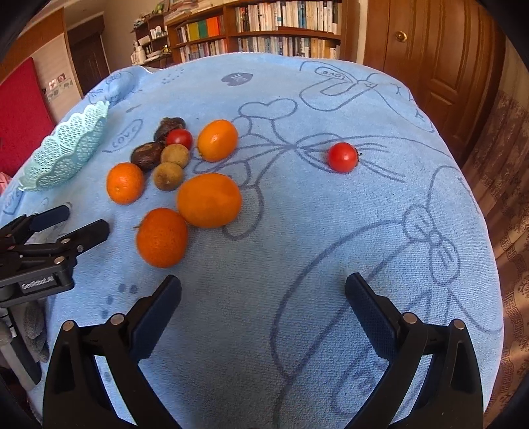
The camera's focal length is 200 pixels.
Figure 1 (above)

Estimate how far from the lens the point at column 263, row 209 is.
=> 5.9 in
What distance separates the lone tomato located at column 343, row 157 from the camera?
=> 6.2 in
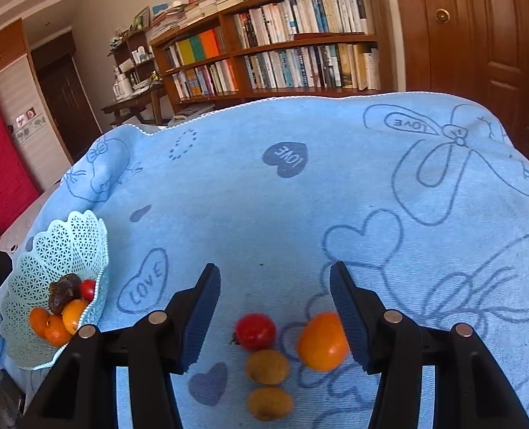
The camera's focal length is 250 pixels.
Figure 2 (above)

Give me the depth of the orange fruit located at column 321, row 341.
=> 5.3 in
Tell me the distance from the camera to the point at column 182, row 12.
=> 45.6 in
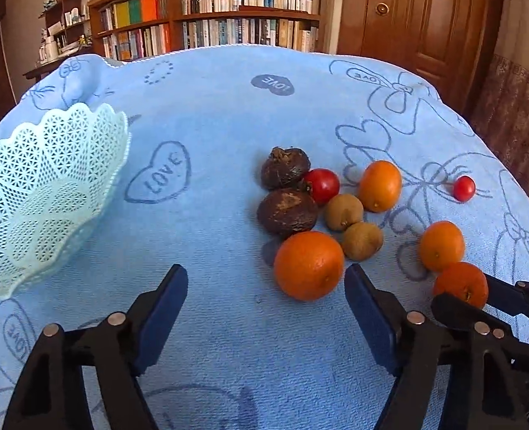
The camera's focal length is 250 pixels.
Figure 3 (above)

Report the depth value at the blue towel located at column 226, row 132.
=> 9.8 in
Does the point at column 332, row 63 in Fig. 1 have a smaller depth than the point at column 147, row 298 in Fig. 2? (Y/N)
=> N
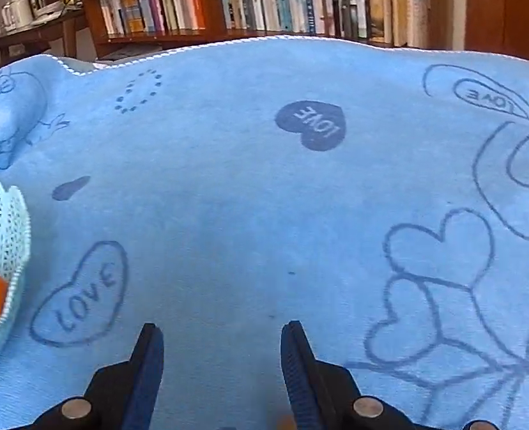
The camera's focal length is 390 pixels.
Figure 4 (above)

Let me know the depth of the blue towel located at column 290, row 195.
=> 10.6 in
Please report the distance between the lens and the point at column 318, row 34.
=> 46.8 in
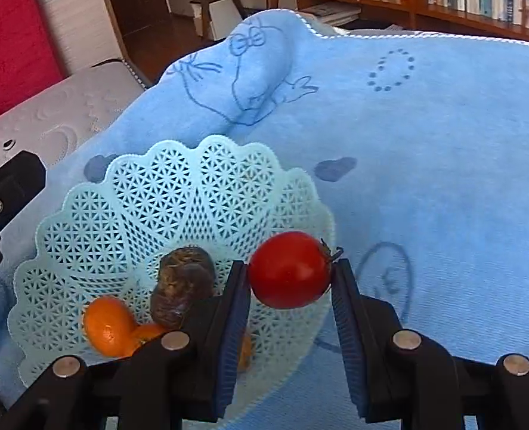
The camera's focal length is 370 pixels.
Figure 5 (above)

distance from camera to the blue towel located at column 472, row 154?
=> 10.6 in
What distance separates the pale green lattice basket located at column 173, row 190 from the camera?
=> 11.3 in
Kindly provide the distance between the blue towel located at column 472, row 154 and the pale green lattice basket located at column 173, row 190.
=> 9.8 in
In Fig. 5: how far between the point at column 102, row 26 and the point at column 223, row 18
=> 50.1 in
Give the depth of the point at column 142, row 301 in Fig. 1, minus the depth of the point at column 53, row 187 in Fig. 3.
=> -4.4 in
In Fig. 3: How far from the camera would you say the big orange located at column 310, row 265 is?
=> 4.9 in
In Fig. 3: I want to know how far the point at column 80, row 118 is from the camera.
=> 7.6 in
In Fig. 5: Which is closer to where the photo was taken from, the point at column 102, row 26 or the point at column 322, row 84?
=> The point at column 322, row 84
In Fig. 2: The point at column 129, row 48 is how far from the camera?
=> 70.3 in
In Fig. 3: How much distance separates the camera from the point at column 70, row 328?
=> 4.4 in
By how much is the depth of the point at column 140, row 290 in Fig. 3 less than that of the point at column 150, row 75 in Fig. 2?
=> 74.6 in
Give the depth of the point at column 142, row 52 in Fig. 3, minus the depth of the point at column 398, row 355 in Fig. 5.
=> 46.2 in
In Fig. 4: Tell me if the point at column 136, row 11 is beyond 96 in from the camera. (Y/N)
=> N
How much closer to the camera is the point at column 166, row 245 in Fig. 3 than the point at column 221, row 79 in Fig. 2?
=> 50.1 in
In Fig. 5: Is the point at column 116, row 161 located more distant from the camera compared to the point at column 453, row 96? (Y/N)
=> N
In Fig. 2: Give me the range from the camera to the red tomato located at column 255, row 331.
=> 6.3 in
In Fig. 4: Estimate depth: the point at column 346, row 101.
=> 14.4 in
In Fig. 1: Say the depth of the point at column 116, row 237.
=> 5.7 in
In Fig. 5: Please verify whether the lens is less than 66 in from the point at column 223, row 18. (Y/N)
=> N
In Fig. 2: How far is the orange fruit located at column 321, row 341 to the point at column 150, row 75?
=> 104.0 in
